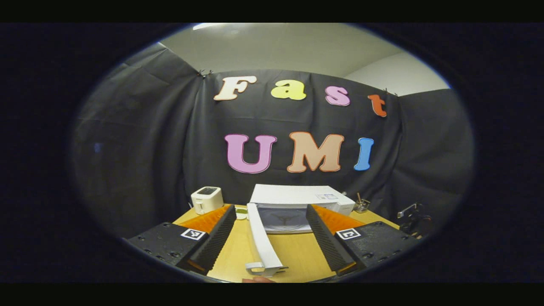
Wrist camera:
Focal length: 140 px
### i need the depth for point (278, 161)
about 71.6cm

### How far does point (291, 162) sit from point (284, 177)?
about 10.0cm

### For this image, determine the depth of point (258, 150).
about 71.6cm

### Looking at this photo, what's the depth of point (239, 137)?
about 71.4cm

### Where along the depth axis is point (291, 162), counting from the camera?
about 71.0cm

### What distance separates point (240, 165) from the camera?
about 72.9cm

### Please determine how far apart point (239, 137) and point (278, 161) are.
about 25.6cm

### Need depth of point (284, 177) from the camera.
about 72.2cm

